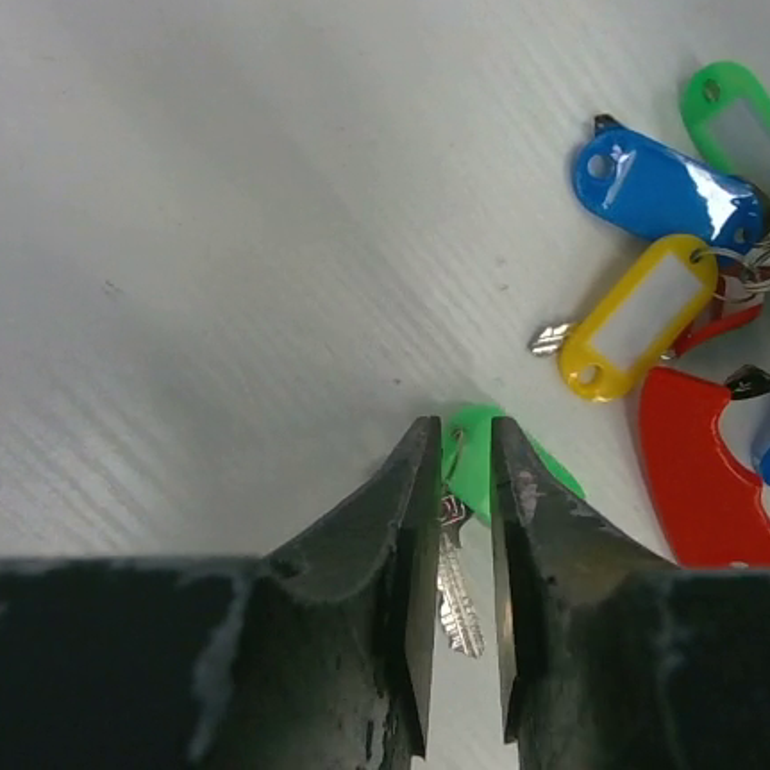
1. The blue tag at 635,181 sideways from the fingers: how far, in cm? Round it. Say it as you would aloud.
right four centimetres
2. Give me the side offset to the green tag at 738,131, measured from the fingertips. (in cm) Round it. Say it as you would aloud.
right seven centimetres
3. How far is the blue tag at 635,181 beyond where the jaws currently end, along the gripper axis, in cm? Round it. Say it as you would aloud.
six centimetres
4. Determine if the end effector, advanced 7 centimetres along its pointing direction, would still be short of the yellow tag at 663,292. Reply YES or NO.
NO
